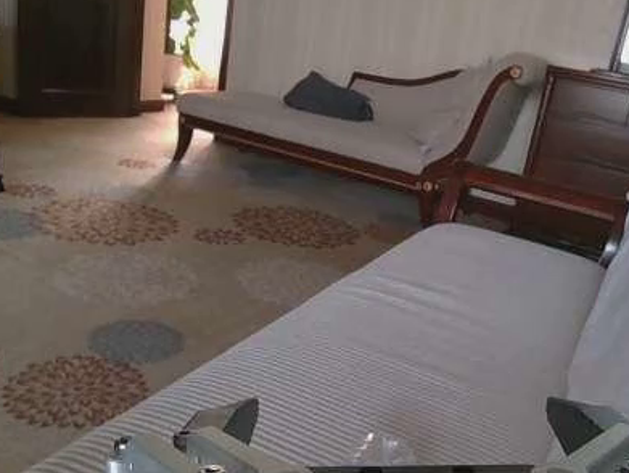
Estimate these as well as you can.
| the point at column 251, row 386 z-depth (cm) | 74 |
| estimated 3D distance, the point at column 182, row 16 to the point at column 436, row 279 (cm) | 445 |
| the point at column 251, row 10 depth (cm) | 386 |
